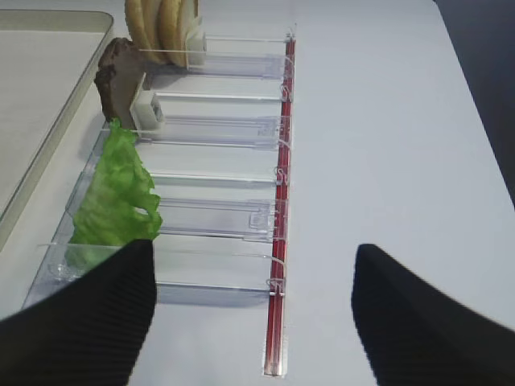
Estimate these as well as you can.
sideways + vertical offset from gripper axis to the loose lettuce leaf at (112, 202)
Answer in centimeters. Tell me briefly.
It's 10.4 cm to the left and 5.0 cm down.

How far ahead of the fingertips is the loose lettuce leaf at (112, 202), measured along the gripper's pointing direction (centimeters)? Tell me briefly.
15.4 cm ahead.

